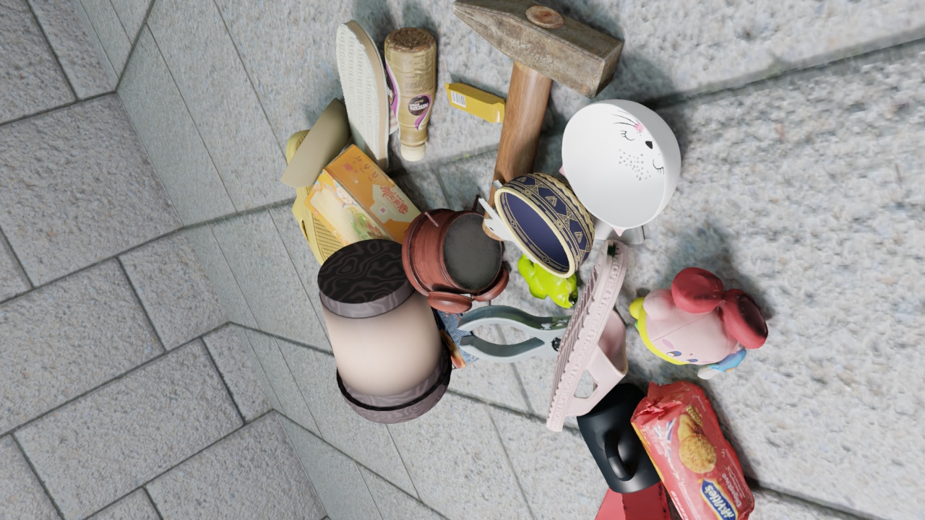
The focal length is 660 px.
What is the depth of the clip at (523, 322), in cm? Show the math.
Opposite edges: (458, 327), (559, 344)
Real size: about 12.1 cm
Size in the image = sqrt((559 - 458)^2 + (344 - 327)^2) = 102 px
Distance = focal length * real size / size in the image = 660 * 12.1 / 102 = 78.3 cm
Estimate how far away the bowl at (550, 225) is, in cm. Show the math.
Opposite edges: (505, 182), (582, 264)
Real size: about 11.3 cm
Size in the image = sqrt((582 - 505)^2 + (264 - 182)^2) = 112 px
Distance = focal length * real size / size in the image = 660 * 11.3 / 112 = 66.6 cm
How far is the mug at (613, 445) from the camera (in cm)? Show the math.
Opposite edges: (614, 386), (633, 492)
Real size: about 11.8 cm
Size in the image = sqrt((633 - 614)^2 + (492 - 386)^2) = 108 px
Distance = focal length * real size / size in the image = 660 * 11.8 / 108 = 72.1 cm
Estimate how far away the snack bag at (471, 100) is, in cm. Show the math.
Opposite edges: (445, 91), (504, 113)
Real size: about 7.0 cm
Size in the image = sqrt((504 - 445)^2 + (113 - 91)^2) = 63 px
Distance = focal length * real size / size in the image = 660 * 7.0 / 63 = 73.3 cm
